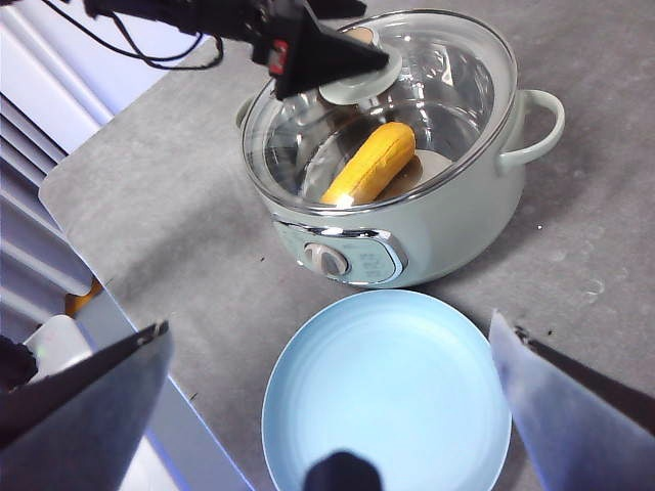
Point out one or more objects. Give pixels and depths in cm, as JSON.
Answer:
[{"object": "steamer", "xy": [460, 225], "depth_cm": 36.5}, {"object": "light-blue plate", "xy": [384, 389], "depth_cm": 39.2}, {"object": "yellow corn", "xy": [372, 164], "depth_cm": 42.9}]

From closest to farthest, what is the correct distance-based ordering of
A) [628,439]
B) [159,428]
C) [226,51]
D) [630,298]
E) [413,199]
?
[628,439]
[413,199]
[630,298]
[159,428]
[226,51]

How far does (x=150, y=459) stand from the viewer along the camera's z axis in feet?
1.46

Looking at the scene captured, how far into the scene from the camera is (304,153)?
1.630ft

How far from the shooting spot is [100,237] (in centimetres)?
63.8

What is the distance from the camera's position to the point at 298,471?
0.38 m

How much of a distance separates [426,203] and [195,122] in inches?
19.96

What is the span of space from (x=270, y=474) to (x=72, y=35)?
52.00 inches

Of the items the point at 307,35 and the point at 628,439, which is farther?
the point at 307,35

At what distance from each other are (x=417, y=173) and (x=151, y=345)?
393mm

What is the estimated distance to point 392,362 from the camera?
1.321 ft

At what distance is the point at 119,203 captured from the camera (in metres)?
0.67

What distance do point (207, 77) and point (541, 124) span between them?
54.9 centimetres

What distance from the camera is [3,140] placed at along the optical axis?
1286 mm

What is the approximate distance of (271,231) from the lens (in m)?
0.54

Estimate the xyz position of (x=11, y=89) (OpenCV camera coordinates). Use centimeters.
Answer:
(-86.6, -41.4, 123.2)

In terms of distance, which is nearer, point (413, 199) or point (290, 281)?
point (413, 199)

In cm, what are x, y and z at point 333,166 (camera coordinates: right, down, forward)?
(-0.3, -8.7, 51.1)
